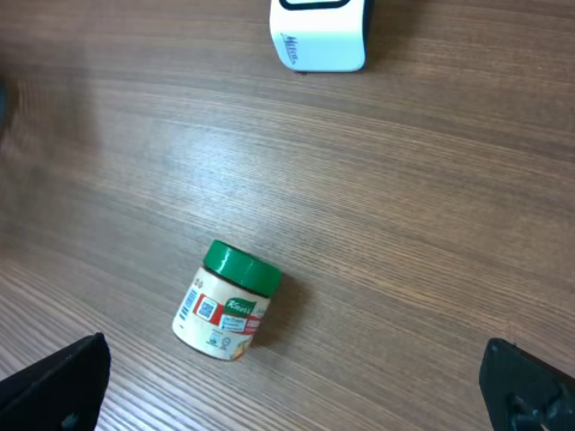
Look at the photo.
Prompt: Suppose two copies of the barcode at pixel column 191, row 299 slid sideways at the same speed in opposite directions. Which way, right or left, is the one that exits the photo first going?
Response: left

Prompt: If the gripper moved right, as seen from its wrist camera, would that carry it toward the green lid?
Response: no

